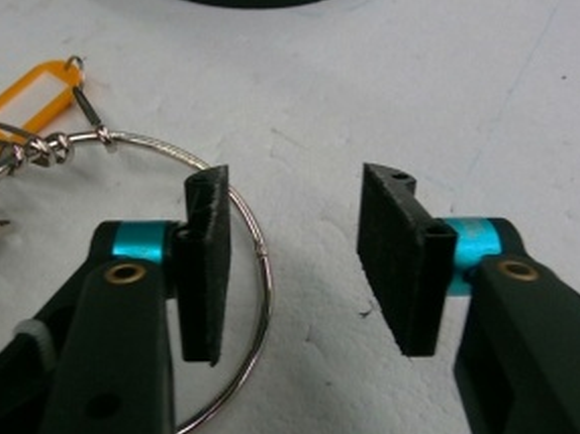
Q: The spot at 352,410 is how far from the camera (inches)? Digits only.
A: 4
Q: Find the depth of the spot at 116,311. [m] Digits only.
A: 0.06
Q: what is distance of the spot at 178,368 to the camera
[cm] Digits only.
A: 11
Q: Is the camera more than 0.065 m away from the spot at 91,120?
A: yes
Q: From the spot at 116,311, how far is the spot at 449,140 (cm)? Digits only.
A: 13
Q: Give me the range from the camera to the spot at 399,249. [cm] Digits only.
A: 9
